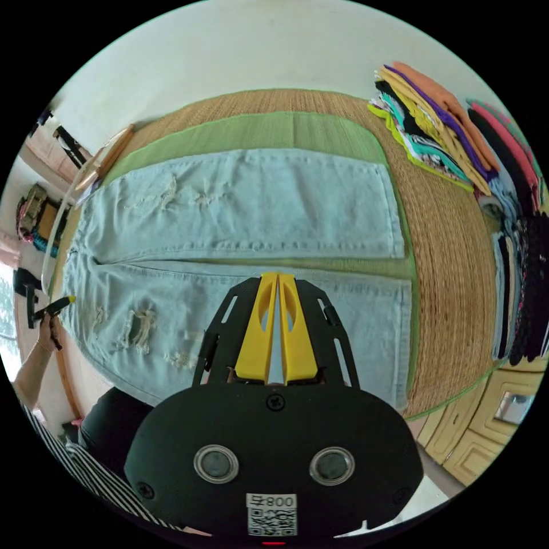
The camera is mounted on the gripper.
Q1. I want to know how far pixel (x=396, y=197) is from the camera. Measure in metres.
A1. Somewhere near 0.277 metres.

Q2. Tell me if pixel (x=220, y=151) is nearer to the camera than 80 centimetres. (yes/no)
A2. Yes

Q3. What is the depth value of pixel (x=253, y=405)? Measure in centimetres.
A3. It's 4.4 centimetres away.

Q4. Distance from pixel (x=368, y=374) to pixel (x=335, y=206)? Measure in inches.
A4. 12.0 inches or so.

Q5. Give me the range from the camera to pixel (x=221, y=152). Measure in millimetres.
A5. Depth: 332 millimetres.

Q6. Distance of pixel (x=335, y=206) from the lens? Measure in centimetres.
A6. Its depth is about 27.4 centimetres.

